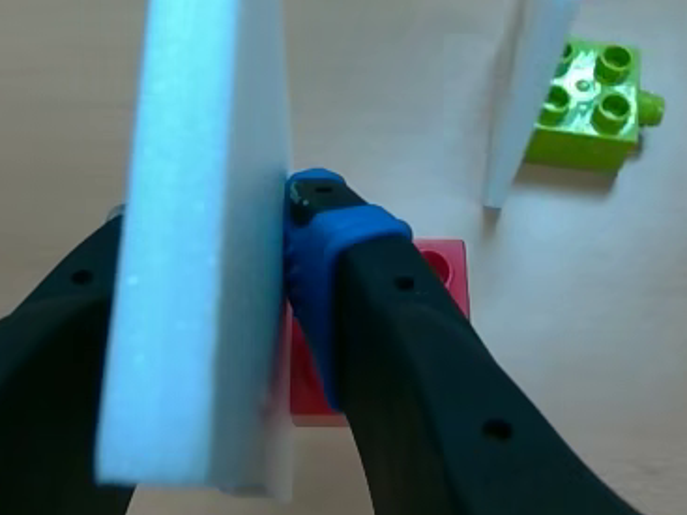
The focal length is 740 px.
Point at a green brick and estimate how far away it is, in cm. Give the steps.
Pixel: (596, 109)
Opposite edges: (581, 169), (626, 48)
Size in the image = √((626 - 581)² + (169 - 48)²) = 129 px
True size ≈ 3.8 cm
Distance = focal length × true size / size in the image = 740 × 3.8 / 129 = 21.8 cm
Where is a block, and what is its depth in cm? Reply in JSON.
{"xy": [306, 388], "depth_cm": 12.7}
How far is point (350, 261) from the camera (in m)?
0.101
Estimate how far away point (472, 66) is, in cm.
24.8
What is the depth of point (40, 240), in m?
0.231
